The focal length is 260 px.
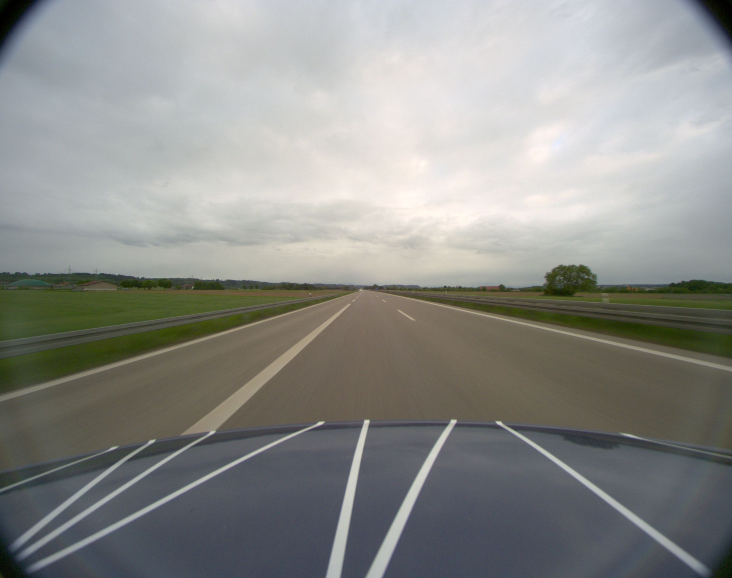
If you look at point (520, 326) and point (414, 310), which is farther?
point (414, 310)

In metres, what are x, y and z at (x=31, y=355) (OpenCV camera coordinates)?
(-6.49, 1.23, 4.97)

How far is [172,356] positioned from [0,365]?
276 centimetres

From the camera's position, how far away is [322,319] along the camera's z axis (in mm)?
14478

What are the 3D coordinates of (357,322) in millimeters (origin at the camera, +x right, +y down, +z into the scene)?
(-521, 1512, 12790)

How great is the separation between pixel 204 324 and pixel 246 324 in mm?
2227

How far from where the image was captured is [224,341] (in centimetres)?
882

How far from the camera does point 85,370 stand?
18.5ft

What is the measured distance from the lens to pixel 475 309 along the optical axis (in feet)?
57.6

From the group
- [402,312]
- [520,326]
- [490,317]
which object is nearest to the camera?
[520,326]

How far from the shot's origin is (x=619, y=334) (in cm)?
772

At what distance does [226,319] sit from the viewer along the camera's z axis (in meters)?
11.5

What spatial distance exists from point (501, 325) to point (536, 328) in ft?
4.08

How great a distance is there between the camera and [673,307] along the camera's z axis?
19853 millimetres

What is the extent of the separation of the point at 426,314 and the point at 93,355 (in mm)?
13556

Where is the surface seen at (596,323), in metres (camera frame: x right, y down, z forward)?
(7.96, 1.11, 8.94)

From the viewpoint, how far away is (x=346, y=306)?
24.7 meters

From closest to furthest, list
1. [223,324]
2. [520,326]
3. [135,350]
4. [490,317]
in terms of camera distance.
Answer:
1. [135,350]
2. [520,326]
3. [223,324]
4. [490,317]

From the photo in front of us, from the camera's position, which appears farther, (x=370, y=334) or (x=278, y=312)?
(x=278, y=312)

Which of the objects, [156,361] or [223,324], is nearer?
[156,361]

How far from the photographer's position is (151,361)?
648 centimetres

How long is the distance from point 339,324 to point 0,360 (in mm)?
9129

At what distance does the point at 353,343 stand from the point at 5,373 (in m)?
7.18
